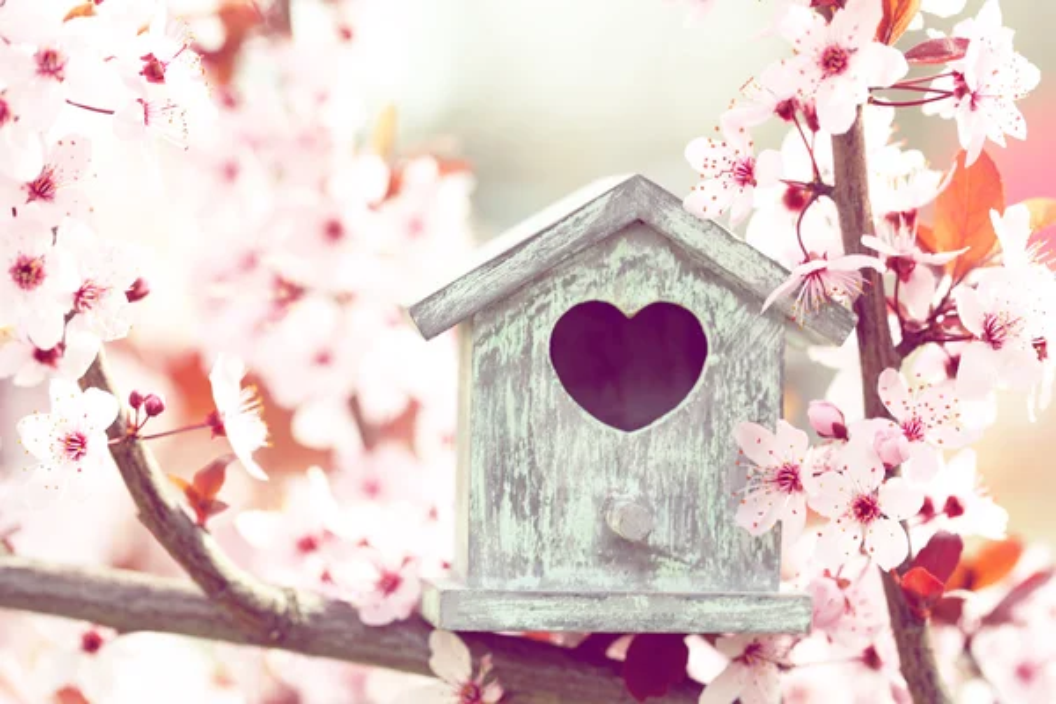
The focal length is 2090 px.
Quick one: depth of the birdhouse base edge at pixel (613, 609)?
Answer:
Roughly 470mm
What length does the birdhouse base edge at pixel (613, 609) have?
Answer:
Roughly 87mm
